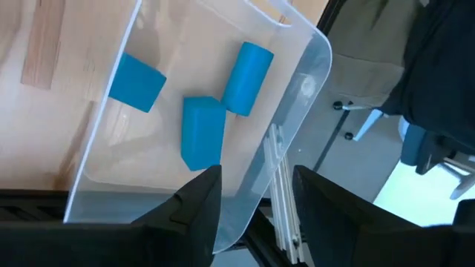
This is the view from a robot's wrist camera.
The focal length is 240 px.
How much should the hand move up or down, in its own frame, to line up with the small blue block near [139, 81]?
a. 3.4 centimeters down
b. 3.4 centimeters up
b
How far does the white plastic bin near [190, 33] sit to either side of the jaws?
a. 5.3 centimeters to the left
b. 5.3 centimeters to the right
a
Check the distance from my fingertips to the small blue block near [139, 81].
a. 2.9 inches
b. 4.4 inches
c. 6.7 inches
b
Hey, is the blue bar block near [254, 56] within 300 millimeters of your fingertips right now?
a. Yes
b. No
a
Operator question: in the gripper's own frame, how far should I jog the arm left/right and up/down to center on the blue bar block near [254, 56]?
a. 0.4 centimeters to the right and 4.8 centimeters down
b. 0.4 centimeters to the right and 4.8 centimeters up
b
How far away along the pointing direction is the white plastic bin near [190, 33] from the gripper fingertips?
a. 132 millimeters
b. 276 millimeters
a
